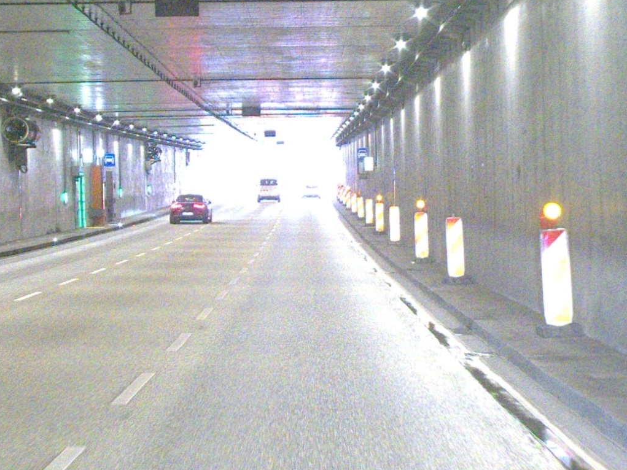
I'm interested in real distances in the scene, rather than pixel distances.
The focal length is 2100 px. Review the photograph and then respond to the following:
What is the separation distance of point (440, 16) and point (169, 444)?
28848 millimetres

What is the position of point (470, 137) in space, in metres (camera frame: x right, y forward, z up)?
(3.21, 43.09, 1.99)

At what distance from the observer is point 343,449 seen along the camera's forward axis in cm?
1375

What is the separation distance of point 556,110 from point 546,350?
6.59 m

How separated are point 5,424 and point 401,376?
5.29 m

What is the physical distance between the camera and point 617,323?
21414 millimetres

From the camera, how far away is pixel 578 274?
22.9m

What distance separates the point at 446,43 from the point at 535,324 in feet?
70.0

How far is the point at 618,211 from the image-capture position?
21.4 m

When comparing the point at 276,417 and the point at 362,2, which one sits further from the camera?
the point at 362,2

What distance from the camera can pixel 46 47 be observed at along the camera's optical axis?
48735mm

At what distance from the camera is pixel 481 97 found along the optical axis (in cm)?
3997

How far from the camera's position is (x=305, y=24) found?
143 feet

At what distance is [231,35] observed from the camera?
151 feet

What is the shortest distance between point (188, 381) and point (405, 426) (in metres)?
3.83

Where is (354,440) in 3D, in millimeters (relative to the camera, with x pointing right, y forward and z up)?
(282, 14341, -1391)

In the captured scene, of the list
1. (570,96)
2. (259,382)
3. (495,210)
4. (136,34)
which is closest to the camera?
(259,382)

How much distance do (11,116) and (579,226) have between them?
4314cm

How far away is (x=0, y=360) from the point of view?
841 inches

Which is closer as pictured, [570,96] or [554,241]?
[570,96]

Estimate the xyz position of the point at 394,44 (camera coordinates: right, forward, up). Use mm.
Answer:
(1902, 49414, 4447)

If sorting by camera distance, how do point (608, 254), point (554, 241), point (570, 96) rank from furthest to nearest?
point (554, 241), point (570, 96), point (608, 254)

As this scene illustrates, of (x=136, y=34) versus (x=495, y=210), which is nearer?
(x=495, y=210)
